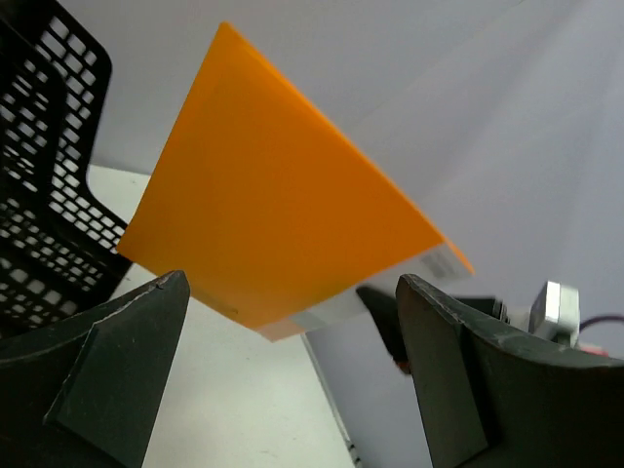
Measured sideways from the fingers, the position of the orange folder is 1.9 cm to the left.
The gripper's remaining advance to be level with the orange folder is 13.0 cm.
